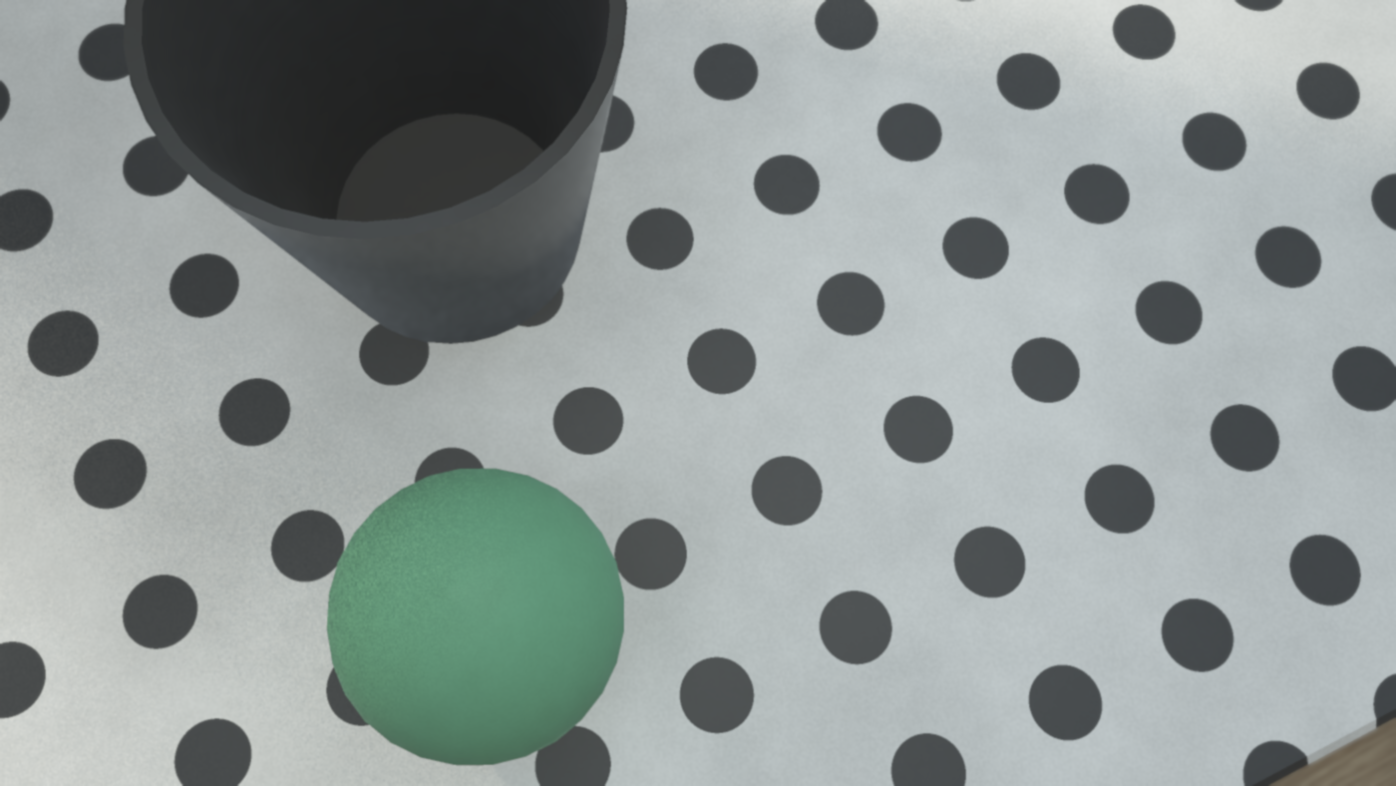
depth from camera for the ball near <476, 616>
I need it in millimeters. Reply in plain English.
The z-distance from the camera to the ball near <476, 616> is 228 millimeters.
Can you tell if the spot at <1005, 625> is closer to the camera than the spot at <344, 278>?
No.
Which one is deeper in the image, the spot at <368, 552> or the spot at <888, 339>? Reply in plain English.
In this photo, of the spot at <888, 339> and the spot at <368, 552>, the more distant one is the spot at <888, 339>.
Tell me the distance from the camera to the cup near <393, 140>. I need it in millimeters. Reply in plain English.
Judging by eye, the cup near <393, 140> is 311 millimeters from the camera.
How far is the spot at <516, 159> from me, looking through this camera in millimeters? Reply in plain English.
The distance from the camera to the spot at <516, 159> is 311 millimeters.
Does the camera see the spot at <45, 422> from a shorter distance than the spot at <374, 276>?
No.
What distance is there between the cup near <393, 140> and the ball near <476, 616> in millimeters? Reply in plain English.
Going straight from the cup near <393, 140> to the ball near <476, 616> covers 133 millimeters.
